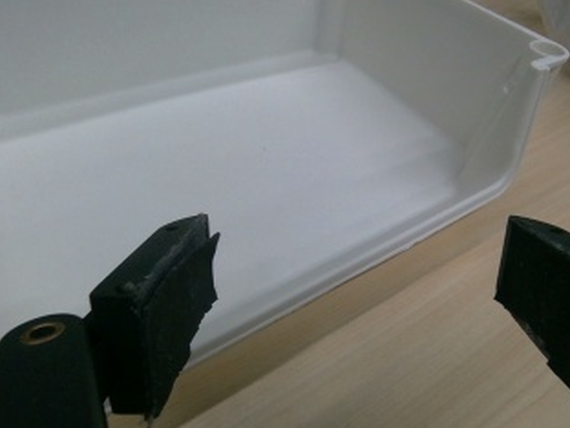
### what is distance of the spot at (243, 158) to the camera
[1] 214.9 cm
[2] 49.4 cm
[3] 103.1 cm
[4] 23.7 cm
[4] 23.7 cm

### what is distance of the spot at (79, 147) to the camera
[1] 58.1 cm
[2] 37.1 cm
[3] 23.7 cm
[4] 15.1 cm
[3] 23.7 cm

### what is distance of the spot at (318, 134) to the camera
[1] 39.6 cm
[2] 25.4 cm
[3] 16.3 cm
[2] 25.4 cm

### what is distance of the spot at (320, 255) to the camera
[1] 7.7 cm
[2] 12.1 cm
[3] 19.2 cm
[3] 19.2 cm

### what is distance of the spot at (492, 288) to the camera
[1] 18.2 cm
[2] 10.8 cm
[1] 18.2 cm

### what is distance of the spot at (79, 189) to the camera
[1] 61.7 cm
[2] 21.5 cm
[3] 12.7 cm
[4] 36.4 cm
[2] 21.5 cm

